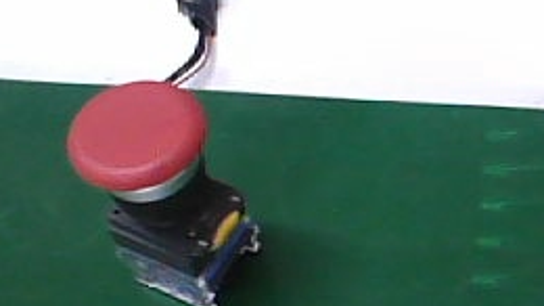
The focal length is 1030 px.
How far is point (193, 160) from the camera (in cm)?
29.1
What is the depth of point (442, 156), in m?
0.368
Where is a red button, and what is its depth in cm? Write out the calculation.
Position in the image: (139, 133)
Opposite edges: (70, 152), (204, 119)
Span in the image = sqrt((204 - 70)^2 + (152 - 119)^2) = 138 px
Physical span ≈ 3.8 cm
Depth = focal length * physical span / span in the image = 1030 * 3.8 / 138 = 28.4 cm
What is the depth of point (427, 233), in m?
0.349
